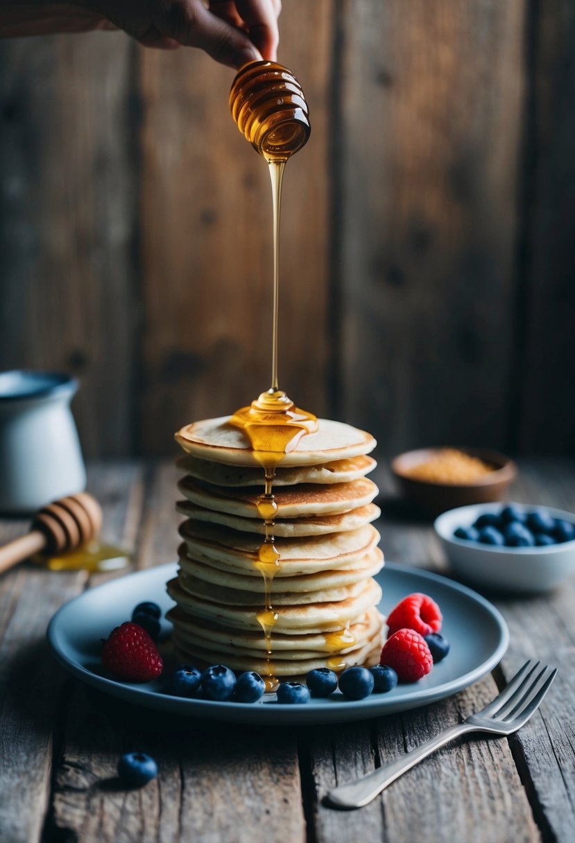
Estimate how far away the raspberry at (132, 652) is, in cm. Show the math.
Endpoints: (101, 658), (162, 658)
True span ≈ 2.9 cm
Span in pixels = 162 − 101 = 61 px
Focal length ≈ 1180 px
Depth = focal length × true span / span in pixels = 1180 × 2.9 / 61 = 56.1 cm
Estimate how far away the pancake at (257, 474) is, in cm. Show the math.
Endpoints: (180, 470), (372, 470)
True span ≈ 9.6 cm
Span in pixels = 372 − 180 = 192 px
Depth = focal length × true span / span in pixels = 1180 × 9.6 / 192 = 59.0 cm
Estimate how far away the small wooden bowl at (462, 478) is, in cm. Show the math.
Endpoints: (400, 490), (513, 462)
True span ≈ 8.9 cm
Span in pixels = √((513 − 400)² + (490 − 462)²) = 116 px
Depth = focal length × true span / span in pixels = 1180 × 8.9 / 116 = 90.5 cm
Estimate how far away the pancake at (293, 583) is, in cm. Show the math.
Endpoints: (180, 568), (379, 571)
True span ≈ 9.9 cm
Span in pixels = √((379 − 180)² + (571 − 568)²) = 199 px
Depth = focal length × true span / span in pixels = 1180 × 9.9 / 199 = 58.7 cm
